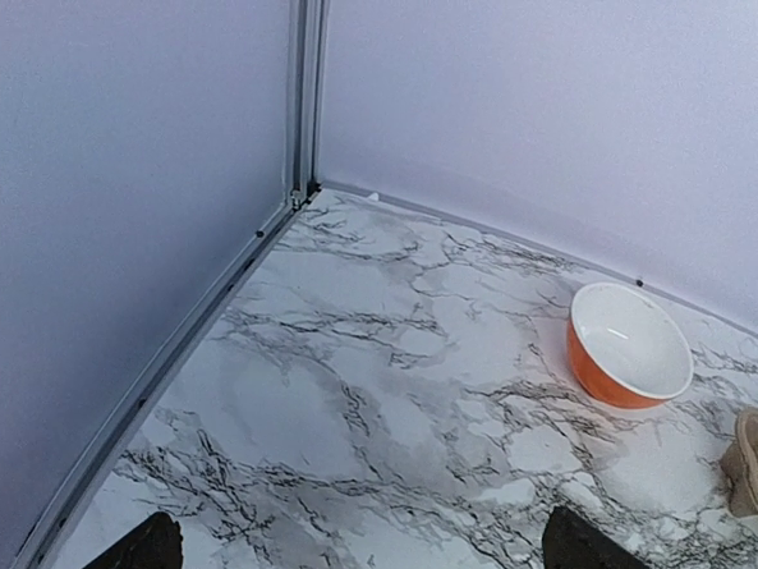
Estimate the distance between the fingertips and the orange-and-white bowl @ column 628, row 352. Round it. 32 centimetres
